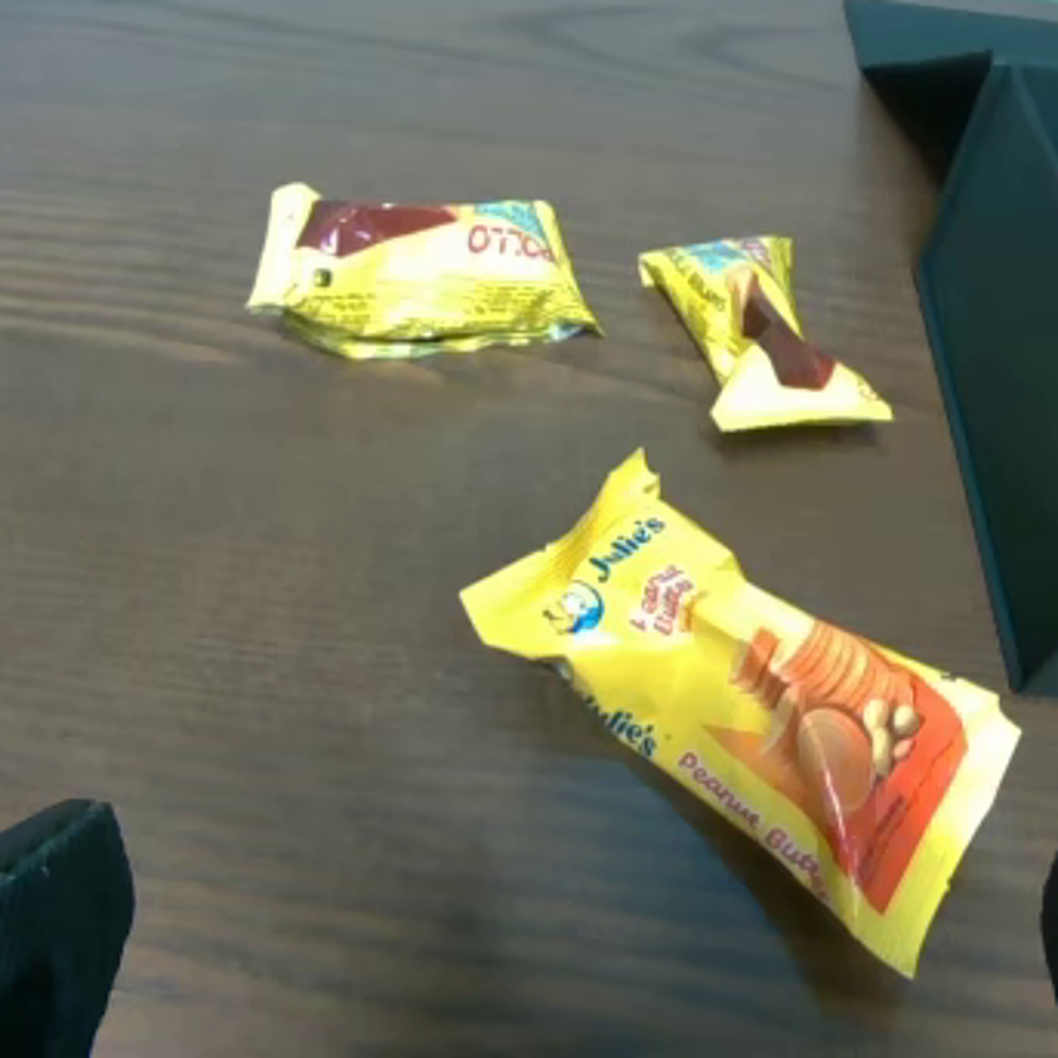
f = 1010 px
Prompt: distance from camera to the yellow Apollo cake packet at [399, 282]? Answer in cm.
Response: 30.0 cm or so.

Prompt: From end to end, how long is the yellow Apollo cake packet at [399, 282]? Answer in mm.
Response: 95 mm or so.

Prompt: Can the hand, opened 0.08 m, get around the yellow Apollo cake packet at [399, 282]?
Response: Yep.

